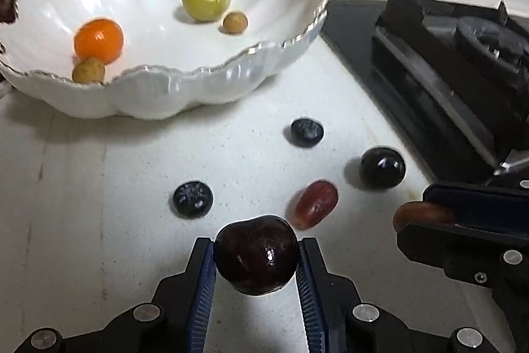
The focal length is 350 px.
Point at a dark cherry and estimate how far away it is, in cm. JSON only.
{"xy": [257, 254], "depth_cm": 10.6}
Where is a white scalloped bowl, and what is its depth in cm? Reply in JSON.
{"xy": [169, 97], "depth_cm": 18.6}
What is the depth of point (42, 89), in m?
0.170
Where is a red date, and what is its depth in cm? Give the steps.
Location: (316, 203)
Edge pixels: (300, 192), (325, 217)
Size in pixels = √((325 - 300)² + (217 - 192)²) = 35 px
True size ≈ 2.0 cm
Distance from the camera = focal length · true size / size in pixels = 350 · 2.0 / 35 = 20.0 cm
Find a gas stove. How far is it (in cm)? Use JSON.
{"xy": [503, 74], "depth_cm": 23.5}
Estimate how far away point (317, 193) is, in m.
0.187
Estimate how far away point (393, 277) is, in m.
0.168
